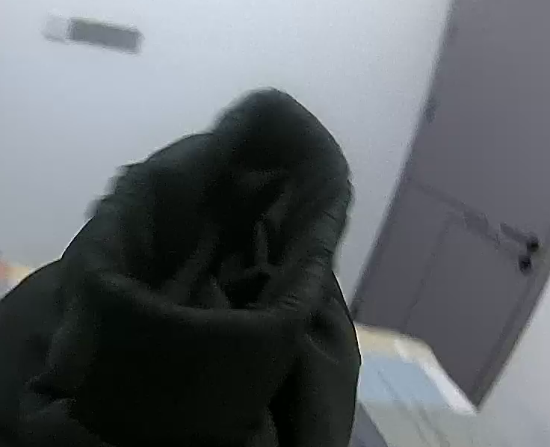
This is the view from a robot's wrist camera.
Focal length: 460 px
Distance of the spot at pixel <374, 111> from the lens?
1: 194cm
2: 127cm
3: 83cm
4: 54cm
1
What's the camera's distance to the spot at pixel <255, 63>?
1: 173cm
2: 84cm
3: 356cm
1
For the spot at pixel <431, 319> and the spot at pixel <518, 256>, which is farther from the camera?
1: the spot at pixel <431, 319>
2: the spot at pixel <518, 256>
1
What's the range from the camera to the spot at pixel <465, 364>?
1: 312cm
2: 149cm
2
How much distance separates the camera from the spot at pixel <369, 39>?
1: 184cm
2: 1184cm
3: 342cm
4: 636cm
1
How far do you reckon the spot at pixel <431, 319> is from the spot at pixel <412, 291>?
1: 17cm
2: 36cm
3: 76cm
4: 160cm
1
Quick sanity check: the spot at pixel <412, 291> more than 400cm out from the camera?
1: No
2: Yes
1
